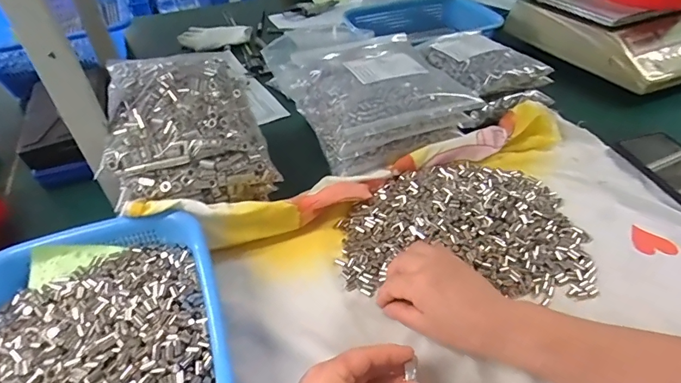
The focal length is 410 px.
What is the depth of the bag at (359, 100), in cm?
62.5
